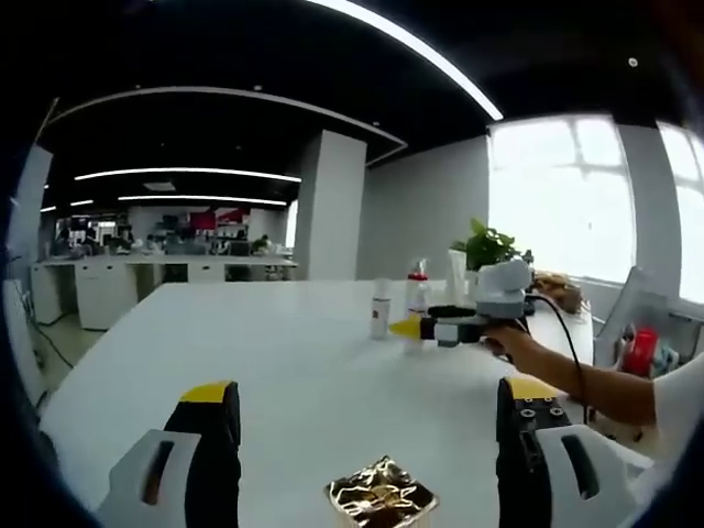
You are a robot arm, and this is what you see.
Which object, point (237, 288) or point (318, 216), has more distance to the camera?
point (318, 216)
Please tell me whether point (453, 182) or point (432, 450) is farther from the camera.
point (453, 182)
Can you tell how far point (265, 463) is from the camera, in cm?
13.5 centimetres
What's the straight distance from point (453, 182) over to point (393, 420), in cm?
297.2 centimetres
